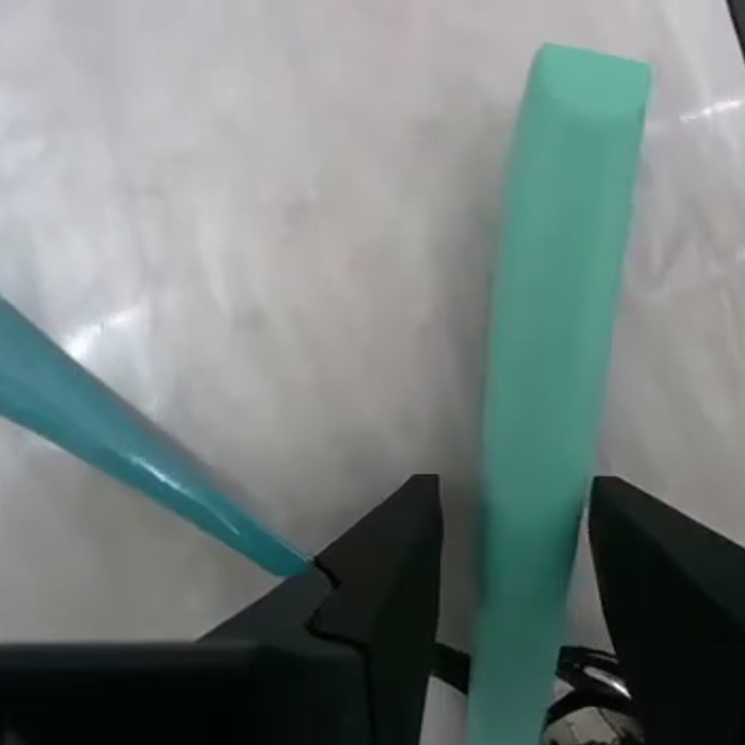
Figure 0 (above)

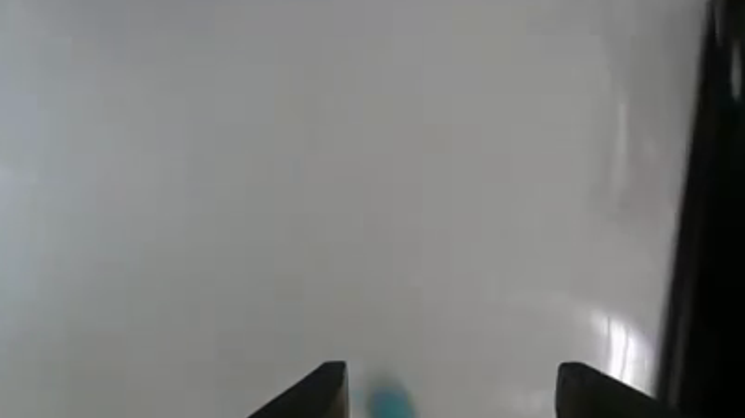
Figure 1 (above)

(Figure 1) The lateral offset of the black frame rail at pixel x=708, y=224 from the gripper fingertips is 0.17 metres to the right.
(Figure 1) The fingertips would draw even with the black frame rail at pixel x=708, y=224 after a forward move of 0.24 metres.
